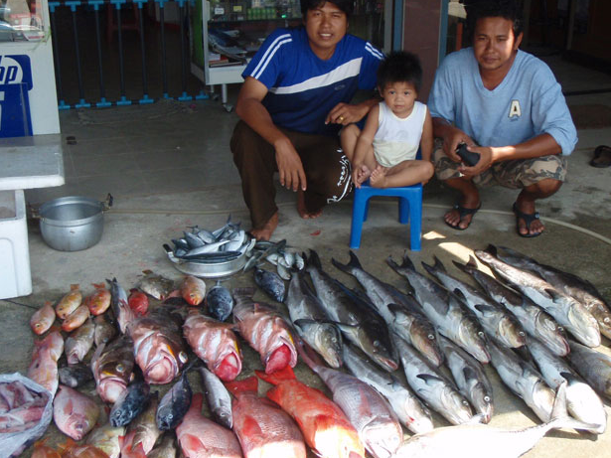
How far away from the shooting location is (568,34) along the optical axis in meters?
8.75

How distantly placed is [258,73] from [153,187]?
1.27m

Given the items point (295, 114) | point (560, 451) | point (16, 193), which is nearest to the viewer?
point (560, 451)

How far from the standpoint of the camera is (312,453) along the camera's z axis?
2803 mm

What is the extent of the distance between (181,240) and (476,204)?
182 cm

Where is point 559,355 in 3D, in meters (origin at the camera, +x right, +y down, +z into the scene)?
(1.07, 0.53, 3.30)

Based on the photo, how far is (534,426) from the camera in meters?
2.80

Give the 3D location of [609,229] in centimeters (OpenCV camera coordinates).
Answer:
(180, 1, 459)

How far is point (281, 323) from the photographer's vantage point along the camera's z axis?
3263 mm

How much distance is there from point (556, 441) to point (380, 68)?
216 centimetres

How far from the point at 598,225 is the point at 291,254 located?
1.95m

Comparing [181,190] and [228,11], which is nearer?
[181,190]

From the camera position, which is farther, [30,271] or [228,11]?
[228,11]

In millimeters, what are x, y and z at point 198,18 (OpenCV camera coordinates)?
(-981, -1926, 7083)

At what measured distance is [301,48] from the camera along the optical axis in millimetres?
4444

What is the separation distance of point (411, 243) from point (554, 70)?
5056mm

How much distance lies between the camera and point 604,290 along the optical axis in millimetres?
3887

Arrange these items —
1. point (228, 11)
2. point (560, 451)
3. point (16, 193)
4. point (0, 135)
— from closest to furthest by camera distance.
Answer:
1. point (560, 451)
2. point (16, 193)
3. point (0, 135)
4. point (228, 11)

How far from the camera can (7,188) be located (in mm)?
3517

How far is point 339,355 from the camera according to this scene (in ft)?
10.5

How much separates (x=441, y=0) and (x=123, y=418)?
5.05 meters

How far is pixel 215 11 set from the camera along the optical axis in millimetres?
6894

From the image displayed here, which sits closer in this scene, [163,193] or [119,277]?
[119,277]
